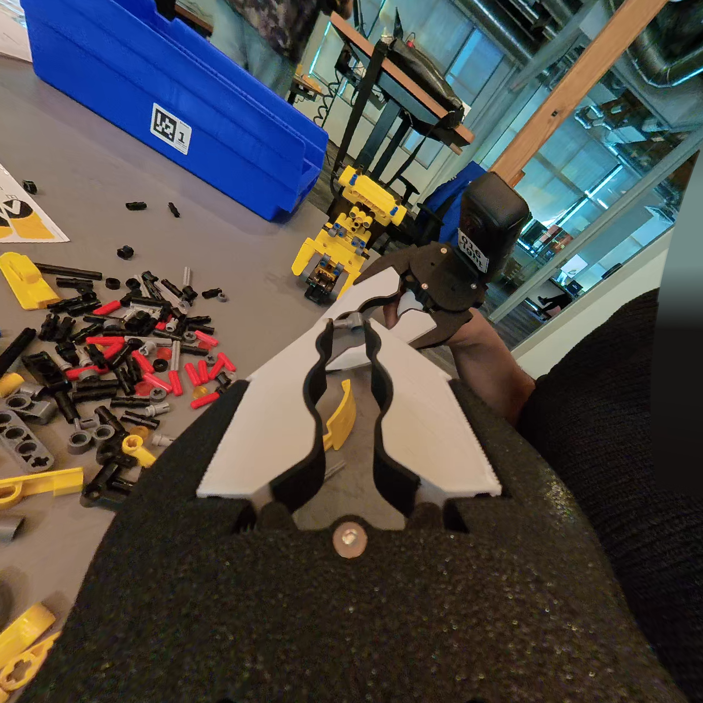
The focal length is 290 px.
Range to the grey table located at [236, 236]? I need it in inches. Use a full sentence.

The depth of the grey table located at [236, 236] is 12.4 inches.

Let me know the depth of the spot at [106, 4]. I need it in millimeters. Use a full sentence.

The distance between the lens and the spot at [106, 4] is 261 millimeters.

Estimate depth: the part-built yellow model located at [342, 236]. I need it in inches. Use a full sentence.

The depth of the part-built yellow model located at [342, 236] is 12.2 inches.

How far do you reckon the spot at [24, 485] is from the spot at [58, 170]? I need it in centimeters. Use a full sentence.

The spot at [58, 170] lies at a distance from the spot at [24, 485] of about 25.5 centimeters.

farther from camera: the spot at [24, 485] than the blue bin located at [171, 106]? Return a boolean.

False

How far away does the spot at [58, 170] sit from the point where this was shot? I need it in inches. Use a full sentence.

In camera coordinates, the spot at [58, 170] has a depth of 9.2 inches.

